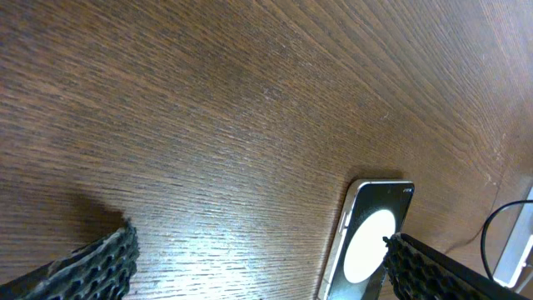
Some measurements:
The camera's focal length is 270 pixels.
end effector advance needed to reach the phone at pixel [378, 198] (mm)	74
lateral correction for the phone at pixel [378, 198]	right
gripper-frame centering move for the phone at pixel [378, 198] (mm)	right by 73, down by 33
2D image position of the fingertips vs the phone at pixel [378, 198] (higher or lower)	lower
